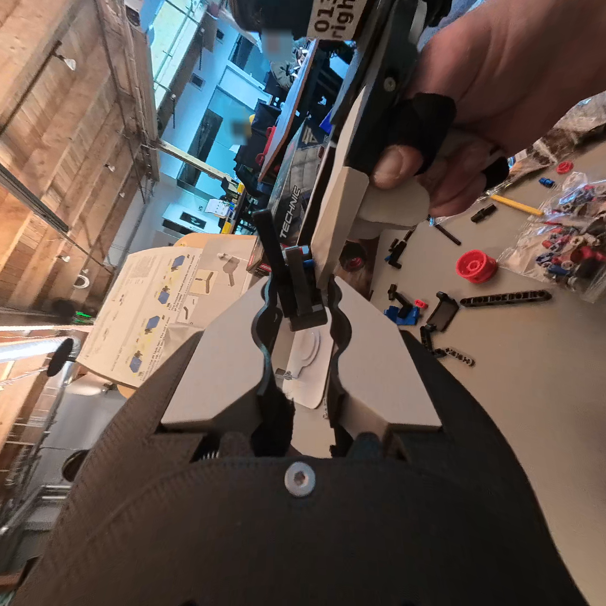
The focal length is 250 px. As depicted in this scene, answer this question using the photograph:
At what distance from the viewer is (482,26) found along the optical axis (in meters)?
0.114

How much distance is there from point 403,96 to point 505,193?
23.3cm

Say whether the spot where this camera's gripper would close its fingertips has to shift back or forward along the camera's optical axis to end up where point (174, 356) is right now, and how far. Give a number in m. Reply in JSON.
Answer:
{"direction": "back", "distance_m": 0.070}

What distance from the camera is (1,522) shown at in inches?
189.11

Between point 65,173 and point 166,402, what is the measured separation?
6274 mm

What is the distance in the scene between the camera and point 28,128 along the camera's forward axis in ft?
10.855

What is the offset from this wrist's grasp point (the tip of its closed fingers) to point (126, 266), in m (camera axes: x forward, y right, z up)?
(0.490, -0.445, 0.076)

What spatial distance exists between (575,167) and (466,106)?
18.9 cm

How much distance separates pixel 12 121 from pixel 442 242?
197.42 inches

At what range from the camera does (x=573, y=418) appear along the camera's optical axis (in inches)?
7.04

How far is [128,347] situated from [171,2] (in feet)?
23.972

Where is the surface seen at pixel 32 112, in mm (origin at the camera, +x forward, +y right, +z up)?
(3269, -3472, 2453)

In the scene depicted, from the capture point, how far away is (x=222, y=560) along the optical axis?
4.0 centimetres

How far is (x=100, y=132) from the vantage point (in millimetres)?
4841

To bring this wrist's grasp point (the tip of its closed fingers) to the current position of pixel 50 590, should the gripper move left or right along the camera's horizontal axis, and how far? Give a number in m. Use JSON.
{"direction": "left", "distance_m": 0.039}

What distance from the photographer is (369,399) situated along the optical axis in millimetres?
68

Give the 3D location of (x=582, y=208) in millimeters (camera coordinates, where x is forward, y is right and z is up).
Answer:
(206, 226, 76)

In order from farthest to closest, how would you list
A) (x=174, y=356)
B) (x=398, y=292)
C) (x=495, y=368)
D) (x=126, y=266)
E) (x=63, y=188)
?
(x=63, y=188), (x=126, y=266), (x=398, y=292), (x=495, y=368), (x=174, y=356)

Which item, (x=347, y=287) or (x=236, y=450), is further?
(x=347, y=287)

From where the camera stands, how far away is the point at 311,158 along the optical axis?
409 mm

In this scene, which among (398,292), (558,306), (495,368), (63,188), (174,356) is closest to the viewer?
(174,356)

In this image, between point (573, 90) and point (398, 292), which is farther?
point (398, 292)

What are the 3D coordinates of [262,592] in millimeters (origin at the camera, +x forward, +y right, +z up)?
(37, -6, -42)

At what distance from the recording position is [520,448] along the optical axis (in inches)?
7.78

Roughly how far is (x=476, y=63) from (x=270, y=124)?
4222 millimetres

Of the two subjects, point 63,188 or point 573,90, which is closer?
point 573,90

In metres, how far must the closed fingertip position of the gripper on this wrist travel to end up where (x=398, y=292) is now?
0.257
